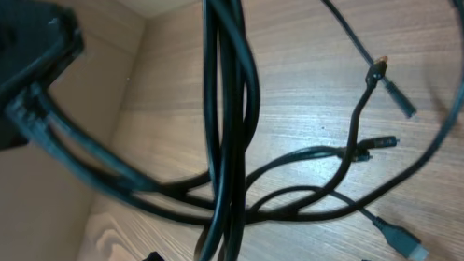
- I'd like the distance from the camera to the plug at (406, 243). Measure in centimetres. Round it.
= 29
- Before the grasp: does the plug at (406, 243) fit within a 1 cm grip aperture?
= nope
